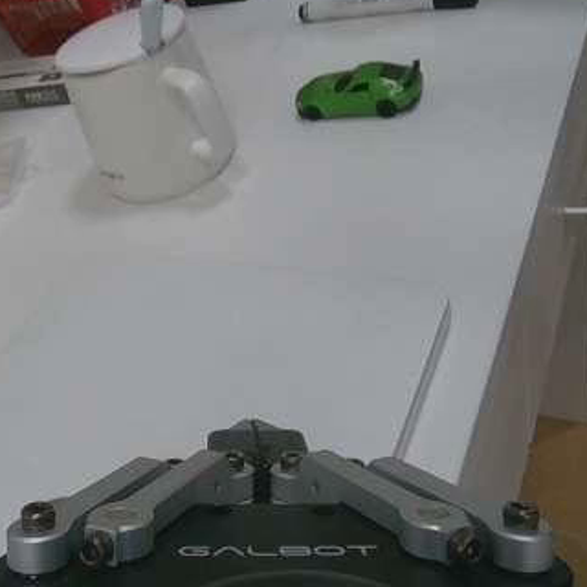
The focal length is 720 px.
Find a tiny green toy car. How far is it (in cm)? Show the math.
Location: (371, 90)
Opposite edges: (297, 93), (420, 87)
Size in the image = √((420 − 297)² + (93 − 87)²) = 123 px
Actual size ≈ 8.0 cm
Depth = focal length × actual size / size in the image = 720 × 8.0 / 123 = 46.8 cm
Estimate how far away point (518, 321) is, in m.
0.33
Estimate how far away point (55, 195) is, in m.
0.51
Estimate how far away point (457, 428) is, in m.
0.27
